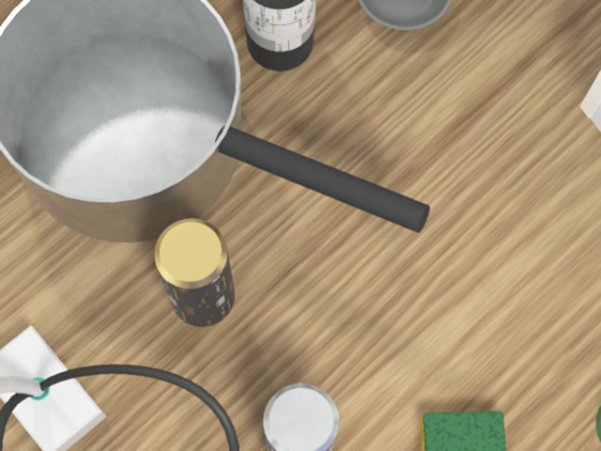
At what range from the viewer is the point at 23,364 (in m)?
0.95

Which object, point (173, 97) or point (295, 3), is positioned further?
point (173, 97)

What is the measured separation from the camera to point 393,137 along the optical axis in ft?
3.43

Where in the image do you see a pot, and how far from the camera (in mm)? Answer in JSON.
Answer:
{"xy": [142, 118], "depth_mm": 1045}

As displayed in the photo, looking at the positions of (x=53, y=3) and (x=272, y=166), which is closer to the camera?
(x=272, y=166)

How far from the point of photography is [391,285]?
1.00 m

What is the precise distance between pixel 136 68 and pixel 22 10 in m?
0.13

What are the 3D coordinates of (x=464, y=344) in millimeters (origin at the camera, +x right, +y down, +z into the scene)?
(135, 98, 991)

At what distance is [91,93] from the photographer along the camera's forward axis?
1.05m

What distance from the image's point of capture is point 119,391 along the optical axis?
97.7cm

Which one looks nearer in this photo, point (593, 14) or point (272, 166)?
point (272, 166)

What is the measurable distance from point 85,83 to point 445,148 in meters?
0.32

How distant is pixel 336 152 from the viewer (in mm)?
1041

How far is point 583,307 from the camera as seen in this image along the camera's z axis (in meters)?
1.00

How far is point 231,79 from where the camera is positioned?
100.8cm

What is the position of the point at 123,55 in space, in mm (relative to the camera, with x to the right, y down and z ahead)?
(-156, -150, 1062)

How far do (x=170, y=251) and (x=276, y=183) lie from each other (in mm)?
183

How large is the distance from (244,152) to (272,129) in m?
0.14
